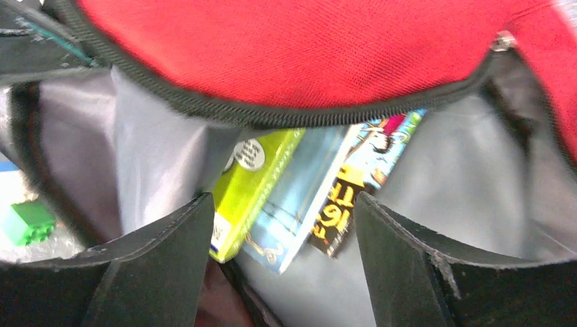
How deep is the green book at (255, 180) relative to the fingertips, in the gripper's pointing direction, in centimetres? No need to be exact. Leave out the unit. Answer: 4
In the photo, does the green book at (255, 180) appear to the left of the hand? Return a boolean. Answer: True
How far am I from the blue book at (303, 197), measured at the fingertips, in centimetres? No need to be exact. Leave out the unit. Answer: 7
